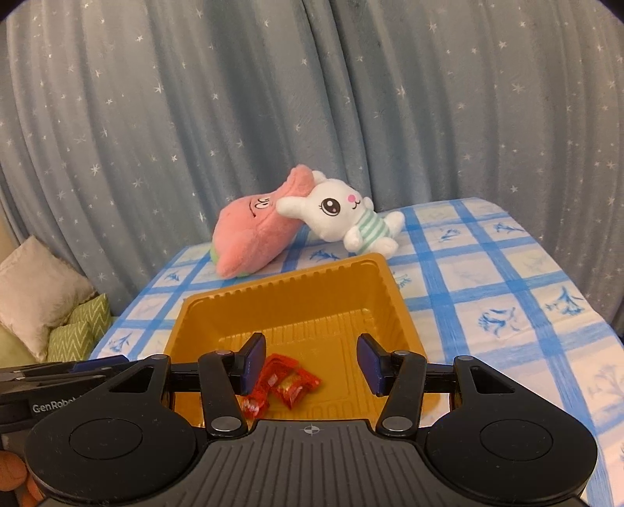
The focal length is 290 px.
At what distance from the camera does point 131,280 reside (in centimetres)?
101.0

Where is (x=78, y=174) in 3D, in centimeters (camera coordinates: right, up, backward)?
(-82.6, 33.8, -75.0)

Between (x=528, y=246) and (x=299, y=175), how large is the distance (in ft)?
1.304

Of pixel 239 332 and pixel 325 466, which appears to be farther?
pixel 239 332

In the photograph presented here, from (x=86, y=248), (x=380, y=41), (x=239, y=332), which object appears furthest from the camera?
(x=86, y=248)

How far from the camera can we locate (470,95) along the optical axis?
1.677 ft

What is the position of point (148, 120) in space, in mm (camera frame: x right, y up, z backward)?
(-427, 392, -605)

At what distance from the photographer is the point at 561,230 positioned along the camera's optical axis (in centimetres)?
68.1

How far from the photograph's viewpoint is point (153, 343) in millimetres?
425

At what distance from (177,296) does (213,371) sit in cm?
51.4

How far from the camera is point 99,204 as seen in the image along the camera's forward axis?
0.739 meters

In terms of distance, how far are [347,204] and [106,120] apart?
2.466 feet

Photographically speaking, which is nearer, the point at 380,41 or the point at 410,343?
the point at 410,343

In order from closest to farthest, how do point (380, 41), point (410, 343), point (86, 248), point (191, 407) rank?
point (410, 343) < point (191, 407) < point (380, 41) < point (86, 248)

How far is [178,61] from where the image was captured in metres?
0.519

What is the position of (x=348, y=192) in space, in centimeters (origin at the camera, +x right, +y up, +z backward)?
(5.7, 11.9, -43.6)

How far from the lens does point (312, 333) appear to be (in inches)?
14.23

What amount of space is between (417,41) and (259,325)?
2.195 feet

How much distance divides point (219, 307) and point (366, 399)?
22.3cm

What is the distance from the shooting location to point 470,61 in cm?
46.2

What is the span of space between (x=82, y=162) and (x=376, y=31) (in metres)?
0.887

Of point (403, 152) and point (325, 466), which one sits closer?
point (325, 466)

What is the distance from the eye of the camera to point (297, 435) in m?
0.054
